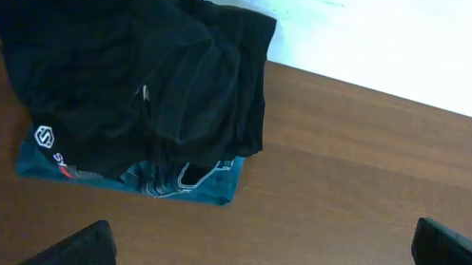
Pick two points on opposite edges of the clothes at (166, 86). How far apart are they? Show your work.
Real size ≈ 28.0 cm
Edges: (5, 68), (262, 97)
Size in pixels = √((262 - 5)² + (97 - 68)²) = 259 px
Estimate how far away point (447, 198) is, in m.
0.548
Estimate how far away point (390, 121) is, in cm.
57.0
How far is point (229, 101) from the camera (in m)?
0.339
